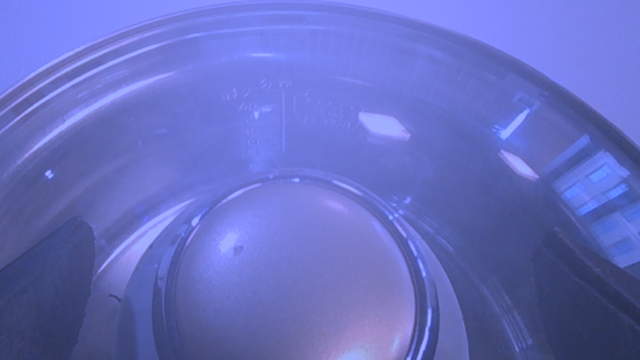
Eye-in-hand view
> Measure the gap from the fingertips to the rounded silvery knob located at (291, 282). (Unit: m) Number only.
0.018
